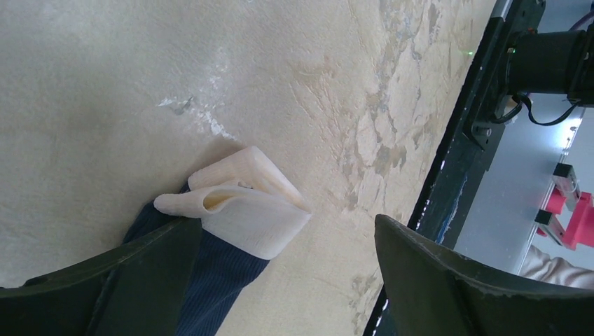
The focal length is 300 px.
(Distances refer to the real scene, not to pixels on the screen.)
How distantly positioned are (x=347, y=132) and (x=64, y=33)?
0.166 meters

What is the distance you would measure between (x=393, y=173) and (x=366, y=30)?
126 millimetres

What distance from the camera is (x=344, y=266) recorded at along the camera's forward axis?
0.262m

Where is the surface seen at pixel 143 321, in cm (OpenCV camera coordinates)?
(-4.9, 4.8, 9.4)

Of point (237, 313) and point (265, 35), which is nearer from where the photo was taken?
point (265, 35)

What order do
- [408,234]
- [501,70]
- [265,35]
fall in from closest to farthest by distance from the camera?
[408,234], [265,35], [501,70]

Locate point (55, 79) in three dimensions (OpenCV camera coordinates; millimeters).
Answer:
(-92, -34, 112)

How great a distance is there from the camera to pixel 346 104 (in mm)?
214

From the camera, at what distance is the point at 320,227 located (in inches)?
9.02

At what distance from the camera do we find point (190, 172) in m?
0.154

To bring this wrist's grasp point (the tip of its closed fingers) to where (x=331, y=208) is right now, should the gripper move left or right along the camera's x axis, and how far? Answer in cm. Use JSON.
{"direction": "right", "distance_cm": 3.1}

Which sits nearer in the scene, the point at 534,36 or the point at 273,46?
the point at 273,46

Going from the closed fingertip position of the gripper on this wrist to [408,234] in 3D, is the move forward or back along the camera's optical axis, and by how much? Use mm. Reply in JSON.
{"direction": "back", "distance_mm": 39}

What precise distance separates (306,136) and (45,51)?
0.133 m

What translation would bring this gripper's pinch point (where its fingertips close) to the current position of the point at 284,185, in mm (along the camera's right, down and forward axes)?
(-2, -16, 15)

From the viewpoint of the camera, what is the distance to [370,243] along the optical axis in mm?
280

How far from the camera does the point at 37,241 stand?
12.1 cm

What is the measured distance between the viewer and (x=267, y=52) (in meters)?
0.165

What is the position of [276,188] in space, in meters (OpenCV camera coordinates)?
(-0.013, 0.010, 0.160)

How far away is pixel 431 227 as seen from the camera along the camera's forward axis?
34.4cm

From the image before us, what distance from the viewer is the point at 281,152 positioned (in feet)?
0.617

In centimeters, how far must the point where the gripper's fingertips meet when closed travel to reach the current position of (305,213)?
2.4

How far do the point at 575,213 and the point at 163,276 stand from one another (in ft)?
3.561

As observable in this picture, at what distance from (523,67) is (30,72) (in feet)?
1.323

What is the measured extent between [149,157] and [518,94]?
1.286ft

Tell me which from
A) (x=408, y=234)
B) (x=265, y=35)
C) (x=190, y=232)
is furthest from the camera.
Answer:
(x=265, y=35)
